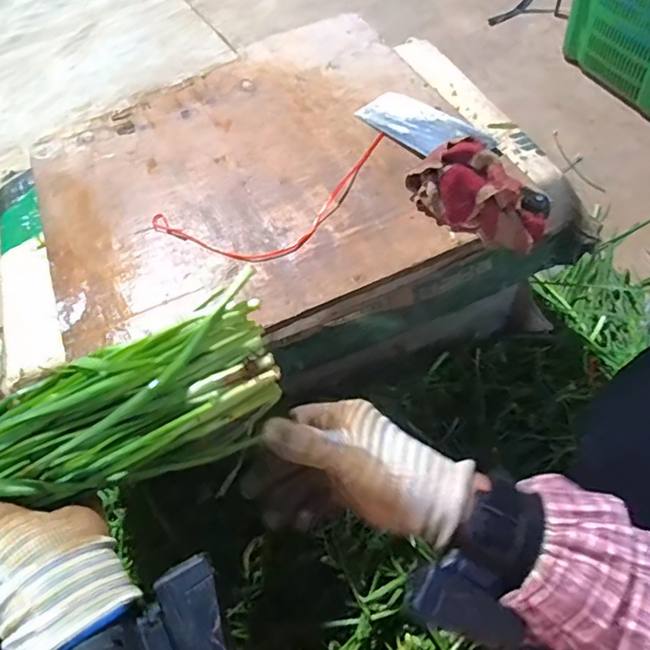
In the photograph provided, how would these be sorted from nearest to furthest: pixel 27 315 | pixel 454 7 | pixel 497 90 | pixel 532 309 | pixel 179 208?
pixel 27 315 → pixel 179 208 → pixel 532 309 → pixel 497 90 → pixel 454 7

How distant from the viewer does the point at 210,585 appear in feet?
1.015

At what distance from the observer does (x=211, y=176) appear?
24.81 inches

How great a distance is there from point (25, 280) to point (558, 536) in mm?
545

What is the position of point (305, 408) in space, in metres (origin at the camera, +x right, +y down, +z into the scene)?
(-0.015, 0.061, 0.396)

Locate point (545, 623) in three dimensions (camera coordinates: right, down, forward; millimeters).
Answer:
(130, 175, 324)

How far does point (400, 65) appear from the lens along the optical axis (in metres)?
0.738

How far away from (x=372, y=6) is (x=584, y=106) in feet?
2.915

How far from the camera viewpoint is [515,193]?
519 millimetres

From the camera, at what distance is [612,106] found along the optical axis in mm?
1245

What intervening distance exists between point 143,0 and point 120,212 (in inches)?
59.68

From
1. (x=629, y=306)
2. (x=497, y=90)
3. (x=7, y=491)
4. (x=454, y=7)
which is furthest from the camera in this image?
(x=454, y=7)

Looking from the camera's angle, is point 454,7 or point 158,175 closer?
point 158,175

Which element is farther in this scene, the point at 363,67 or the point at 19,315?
the point at 363,67

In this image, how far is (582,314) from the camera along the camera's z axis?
2.954 ft

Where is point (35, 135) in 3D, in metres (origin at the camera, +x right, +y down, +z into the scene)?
(-0.810, -0.531, 1.439)

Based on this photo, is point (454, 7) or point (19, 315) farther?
point (454, 7)

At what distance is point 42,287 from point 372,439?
399 mm

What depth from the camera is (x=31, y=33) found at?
1.685 meters

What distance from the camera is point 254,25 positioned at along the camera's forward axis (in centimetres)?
163.6

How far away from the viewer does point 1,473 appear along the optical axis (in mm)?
316

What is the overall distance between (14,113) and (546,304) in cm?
155.6

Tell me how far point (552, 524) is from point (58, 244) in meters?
0.548
